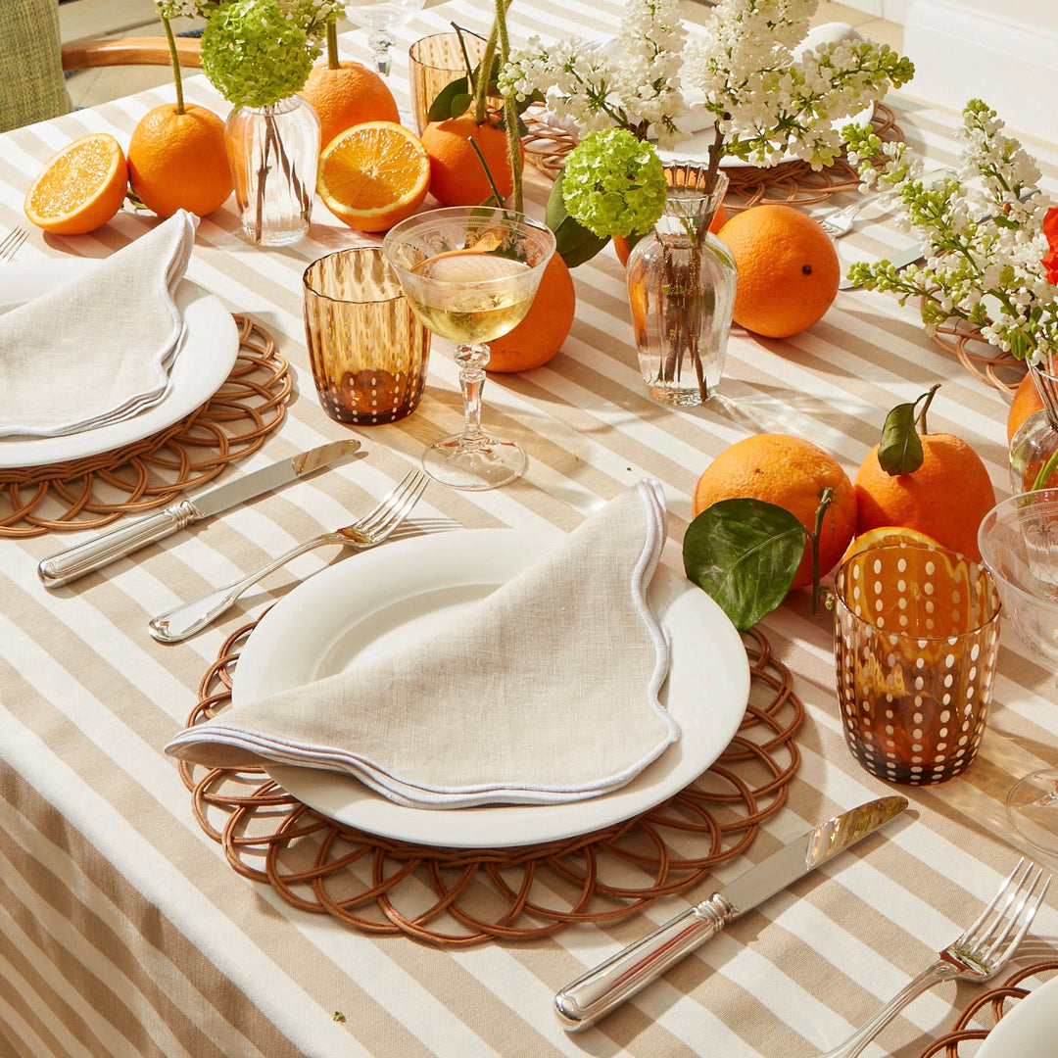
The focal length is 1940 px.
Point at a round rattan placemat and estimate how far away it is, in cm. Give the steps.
Pixel: (518, 872)
Edges: (230, 859), (781, 804)
Size in pixels = sqrt((781 - 230)^2 + (859 - 804)^2) = 554 px
Physical size ≈ 27.5 cm
Depth = focal length * physical size / size in pixels = 1940 * 27.5 / 554 = 96.3 cm
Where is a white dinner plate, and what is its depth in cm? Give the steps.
Pixel: (439, 597)
Edges: (245, 648), (744, 711)
Size in pixels = sqrt((744 - 245)^2 + (711 - 648)^2) = 503 px
Physical size ≈ 27.4 cm
Depth = focal length * physical size / size in pixels = 1940 * 27.4 / 503 = 105.7 cm
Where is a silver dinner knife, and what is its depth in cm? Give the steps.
Pixel: (713, 914)
Edges: (557, 1016), (900, 796)
Size in pixels = sqrt((900 - 557)^2 + (1016 - 796)^2) = 407 px
Physical size ≈ 19.4 cm
Depth = focal length * physical size / size in pixels = 1940 * 19.4 / 407 = 92.5 cm
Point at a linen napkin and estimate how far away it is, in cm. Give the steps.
Pixel: (491, 689)
Edges: (169, 752), (660, 625)
Size in pixels = sqrt((660 - 169)^2 + (752 - 625)^2) = 507 px
Physical size ≈ 26.4 cm
Depth = focal length * physical size / size in pixels = 1940 * 26.4 / 507 = 101.0 cm
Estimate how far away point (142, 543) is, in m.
1.18
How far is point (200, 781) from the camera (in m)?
1.00
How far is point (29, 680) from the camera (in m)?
1.08
